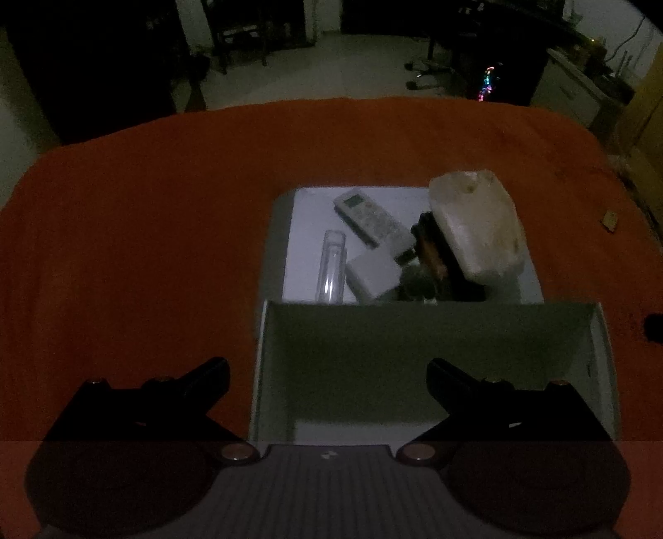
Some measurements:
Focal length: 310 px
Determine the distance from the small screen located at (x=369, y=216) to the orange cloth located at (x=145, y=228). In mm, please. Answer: 386 mm
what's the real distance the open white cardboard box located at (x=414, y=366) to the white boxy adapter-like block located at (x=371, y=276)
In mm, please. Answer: 118 mm
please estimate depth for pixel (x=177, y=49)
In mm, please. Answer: 1602 mm
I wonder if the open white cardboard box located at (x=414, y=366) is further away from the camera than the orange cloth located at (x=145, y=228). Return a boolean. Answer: false
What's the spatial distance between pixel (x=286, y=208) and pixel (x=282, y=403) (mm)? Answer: 295 mm
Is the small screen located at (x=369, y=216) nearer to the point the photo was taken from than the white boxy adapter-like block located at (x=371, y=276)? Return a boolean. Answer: false
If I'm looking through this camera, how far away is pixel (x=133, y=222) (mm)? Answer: 493 mm
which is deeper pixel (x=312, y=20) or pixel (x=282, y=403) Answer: pixel (x=312, y=20)
